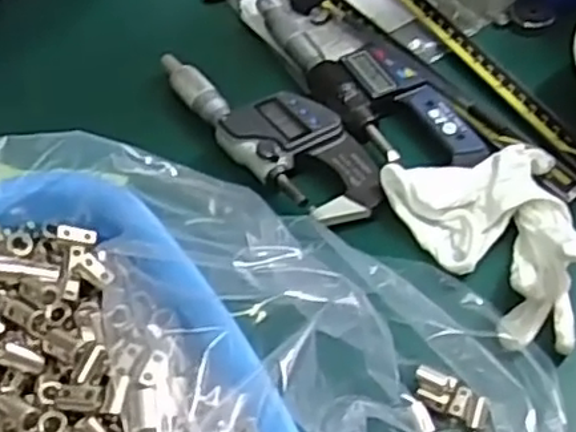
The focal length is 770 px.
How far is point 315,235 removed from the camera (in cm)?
34.8

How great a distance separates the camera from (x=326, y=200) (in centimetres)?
40.1

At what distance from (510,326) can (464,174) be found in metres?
0.09

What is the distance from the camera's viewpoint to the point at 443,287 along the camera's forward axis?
0.34 metres

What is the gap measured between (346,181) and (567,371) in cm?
14.9

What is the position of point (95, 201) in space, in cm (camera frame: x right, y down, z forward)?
(-7.7, -0.5, 33.1)

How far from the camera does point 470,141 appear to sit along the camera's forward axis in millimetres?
420

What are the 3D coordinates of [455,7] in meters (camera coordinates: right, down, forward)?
(0.110, -0.135, 0.503)

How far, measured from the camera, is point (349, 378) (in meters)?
0.29

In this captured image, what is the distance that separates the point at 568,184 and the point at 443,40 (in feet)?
0.43

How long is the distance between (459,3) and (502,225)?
19.1 centimetres

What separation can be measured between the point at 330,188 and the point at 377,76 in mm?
82

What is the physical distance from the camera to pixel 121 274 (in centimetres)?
32.0

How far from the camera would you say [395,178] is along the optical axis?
390 mm

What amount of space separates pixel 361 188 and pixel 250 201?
90 millimetres

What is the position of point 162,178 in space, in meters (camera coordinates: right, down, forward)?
(-0.050, -0.015, 0.329)

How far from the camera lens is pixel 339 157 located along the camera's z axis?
41.9 centimetres

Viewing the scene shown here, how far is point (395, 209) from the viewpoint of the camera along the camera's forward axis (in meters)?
0.40
